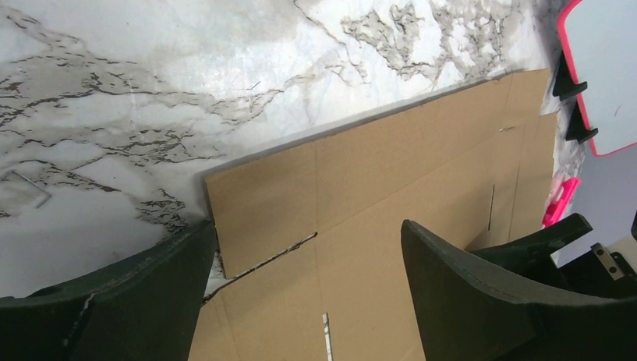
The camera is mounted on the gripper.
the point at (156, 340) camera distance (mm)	96
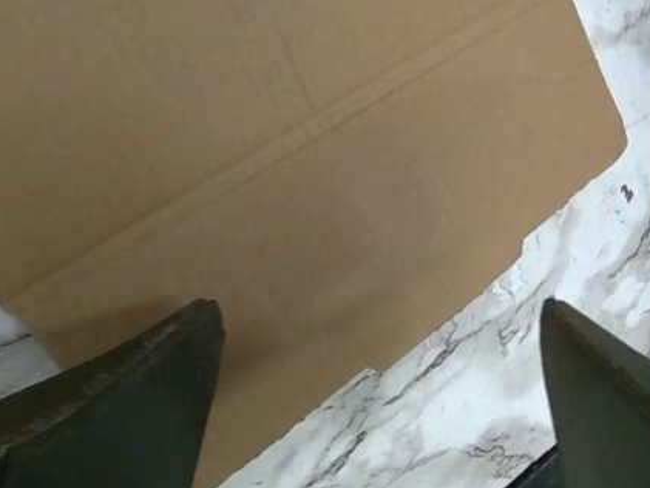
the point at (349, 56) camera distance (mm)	174
